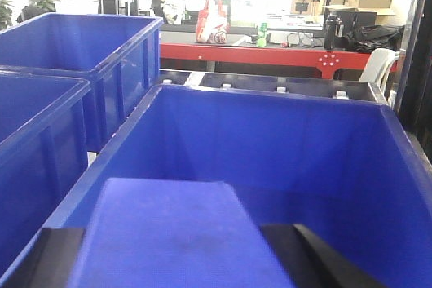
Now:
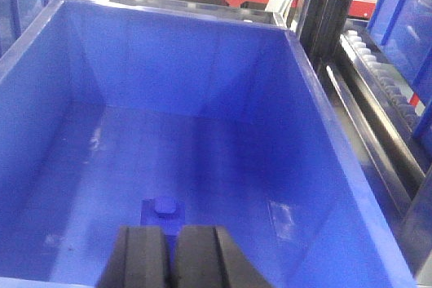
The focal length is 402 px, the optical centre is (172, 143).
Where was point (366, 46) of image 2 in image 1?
out of view
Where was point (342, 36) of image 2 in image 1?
out of view
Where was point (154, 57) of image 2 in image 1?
[244, 134]
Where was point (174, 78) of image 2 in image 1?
[264, 154]
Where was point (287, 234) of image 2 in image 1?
out of view
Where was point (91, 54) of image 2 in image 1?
[185, 132]
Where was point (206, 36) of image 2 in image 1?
[296, 113]
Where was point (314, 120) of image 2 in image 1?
[416, 204]
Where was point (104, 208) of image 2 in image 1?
hidden
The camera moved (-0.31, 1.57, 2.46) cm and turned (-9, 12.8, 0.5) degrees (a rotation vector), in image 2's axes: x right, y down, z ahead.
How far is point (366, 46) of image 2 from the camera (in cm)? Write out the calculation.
Same point in image 1: out of view, so can't triangulate
Depth ≈ 103.3 cm
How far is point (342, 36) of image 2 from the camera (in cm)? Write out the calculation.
Same point in image 1: out of view, so can't triangulate
Depth ≈ 103.3 cm
